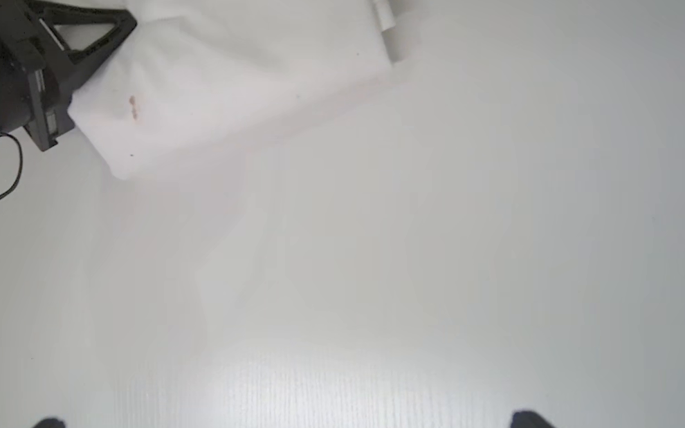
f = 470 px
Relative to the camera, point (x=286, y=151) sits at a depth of 34 centimetres.
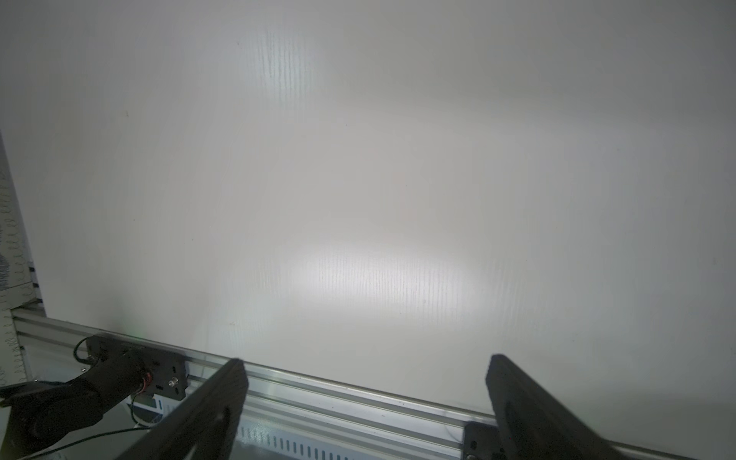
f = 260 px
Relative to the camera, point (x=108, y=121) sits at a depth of 36 centimetres.
